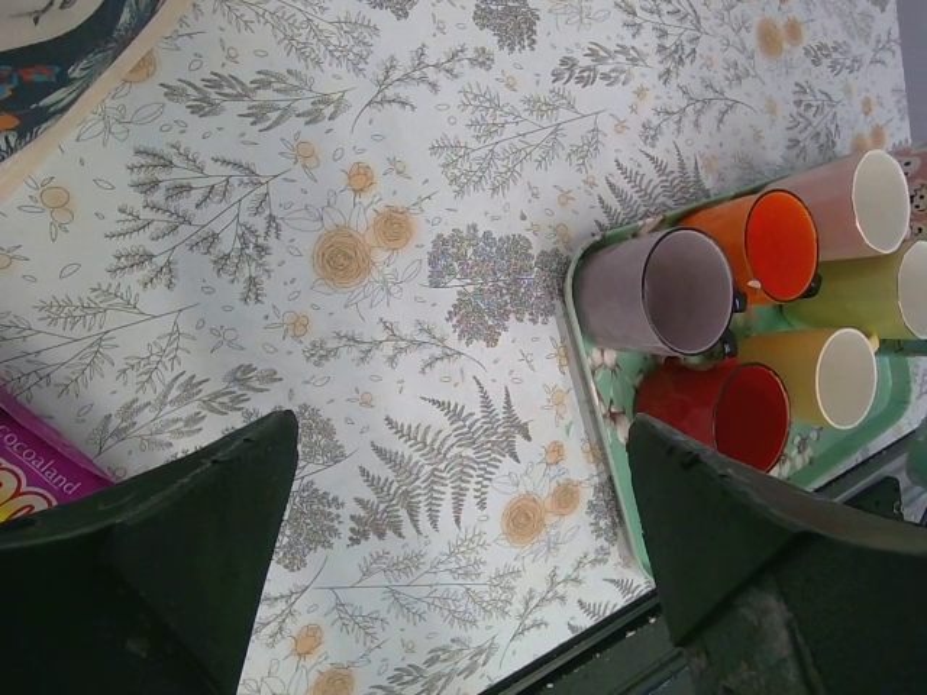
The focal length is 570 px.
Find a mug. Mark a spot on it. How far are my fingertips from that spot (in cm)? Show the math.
Where the fingertips would meet: pixel (458, 426), depth ~ 14.9 cm
Mug: pixel (642, 296), depth ~ 36.8 cm
Forward = object depth - fingertip depth = 36.8 - 14.9 = 21.9 cm
Right of the fingertips ~ 11.7 cm
Down from the fingertips ~ -5.6 cm
Distance = sqrt(forward**2 + right**2 + down**2) = sqrt(21.9**2 + 11.7**2 + (-5.6)**2) = 25.5 cm
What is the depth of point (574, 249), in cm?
45.3
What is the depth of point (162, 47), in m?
0.320
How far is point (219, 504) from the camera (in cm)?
10.3
